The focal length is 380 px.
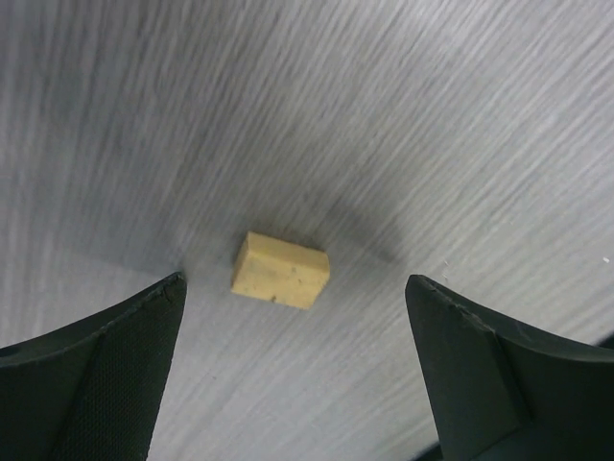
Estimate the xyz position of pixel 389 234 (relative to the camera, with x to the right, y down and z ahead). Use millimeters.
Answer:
(32, 1, 146)

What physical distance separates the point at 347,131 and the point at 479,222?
6.7cm

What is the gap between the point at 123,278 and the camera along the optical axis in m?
0.149

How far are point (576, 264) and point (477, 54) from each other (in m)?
0.113

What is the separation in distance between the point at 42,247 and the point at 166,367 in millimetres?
65

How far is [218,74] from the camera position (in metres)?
0.105

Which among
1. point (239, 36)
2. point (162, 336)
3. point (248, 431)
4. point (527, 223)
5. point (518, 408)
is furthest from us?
point (248, 431)

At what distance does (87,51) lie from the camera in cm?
9.9

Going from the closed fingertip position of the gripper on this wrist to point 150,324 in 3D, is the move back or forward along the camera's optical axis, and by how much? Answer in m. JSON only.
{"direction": "back", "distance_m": 0.038}

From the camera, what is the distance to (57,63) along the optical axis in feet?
0.327

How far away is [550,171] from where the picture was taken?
13.4 cm

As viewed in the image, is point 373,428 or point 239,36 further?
point 373,428

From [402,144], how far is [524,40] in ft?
0.143

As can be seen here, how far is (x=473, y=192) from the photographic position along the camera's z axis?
13.7 cm

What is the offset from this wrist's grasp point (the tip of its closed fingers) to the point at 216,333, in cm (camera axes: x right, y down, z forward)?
(-3.9, 2.9, 2.6)

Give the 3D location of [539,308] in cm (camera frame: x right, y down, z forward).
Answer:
(11.4, 3.7, 18.4)

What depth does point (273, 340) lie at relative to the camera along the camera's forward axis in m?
0.182

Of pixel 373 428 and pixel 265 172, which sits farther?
pixel 373 428

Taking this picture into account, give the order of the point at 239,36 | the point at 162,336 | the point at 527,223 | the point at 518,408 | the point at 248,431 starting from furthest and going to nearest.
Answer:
the point at 248,431
the point at 527,223
the point at 162,336
the point at 239,36
the point at 518,408

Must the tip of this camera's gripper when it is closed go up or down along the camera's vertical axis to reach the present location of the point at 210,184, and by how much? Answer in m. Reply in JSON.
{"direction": "up", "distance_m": 0.034}

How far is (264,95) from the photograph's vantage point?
110 mm

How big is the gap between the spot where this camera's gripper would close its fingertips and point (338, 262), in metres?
0.017

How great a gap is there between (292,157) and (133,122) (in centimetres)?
4.9

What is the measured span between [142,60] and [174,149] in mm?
27

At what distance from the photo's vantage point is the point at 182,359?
0.185 metres

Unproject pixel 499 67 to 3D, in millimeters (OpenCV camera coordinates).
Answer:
(56, -49, 110)

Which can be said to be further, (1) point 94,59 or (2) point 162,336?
(2) point 162,336
